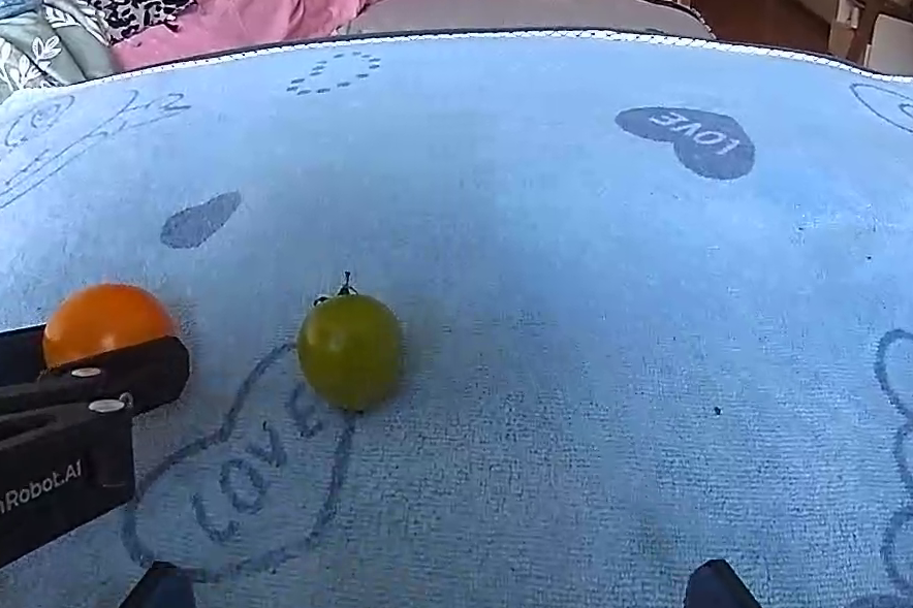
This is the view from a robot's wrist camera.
If the robot picked up the green fruit at <351, 334>, which horizontal direction would it need to carry it to reach the blue towel at <805, 320>?
Answer: right
Compared with 59 mm, is the green fruit at <351, 334> narrower? Write 1 for yes and 0 for no.
Answer: 1
